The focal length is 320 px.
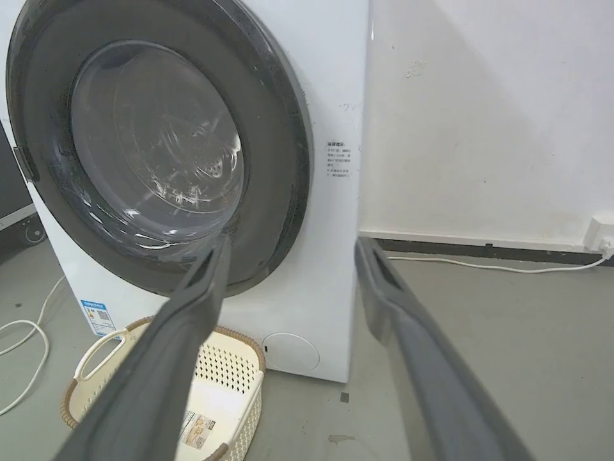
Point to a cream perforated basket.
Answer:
[93, 358]

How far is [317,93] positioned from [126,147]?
34.1cm

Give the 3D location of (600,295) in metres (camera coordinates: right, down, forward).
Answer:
(0.787, 0.174, 0.860)

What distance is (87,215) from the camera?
1.685ft

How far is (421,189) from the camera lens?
0.95 meters

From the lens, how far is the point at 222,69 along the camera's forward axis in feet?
1.18

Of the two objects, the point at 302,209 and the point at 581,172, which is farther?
the point at 581,172

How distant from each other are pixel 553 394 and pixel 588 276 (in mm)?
484

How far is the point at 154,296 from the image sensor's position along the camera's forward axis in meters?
0.61

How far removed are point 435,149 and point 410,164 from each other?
76 millimetres

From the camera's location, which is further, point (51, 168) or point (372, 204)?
point (372, 204)

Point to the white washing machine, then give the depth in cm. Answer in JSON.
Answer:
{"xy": [330, 268], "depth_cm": 49.2}

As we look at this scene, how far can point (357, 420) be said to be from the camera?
589 millimetres

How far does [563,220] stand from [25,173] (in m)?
1.29

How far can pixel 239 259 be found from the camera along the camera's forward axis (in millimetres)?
471

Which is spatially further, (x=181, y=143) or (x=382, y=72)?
(x=382, y=72)

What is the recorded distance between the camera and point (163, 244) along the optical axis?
0.53 metres

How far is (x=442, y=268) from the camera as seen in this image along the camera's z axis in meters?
0.99

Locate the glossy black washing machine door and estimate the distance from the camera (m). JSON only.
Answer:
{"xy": [272, 159], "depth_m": 0.389}

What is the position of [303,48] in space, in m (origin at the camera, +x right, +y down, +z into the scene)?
(-0.004, -0.210, 0.357)
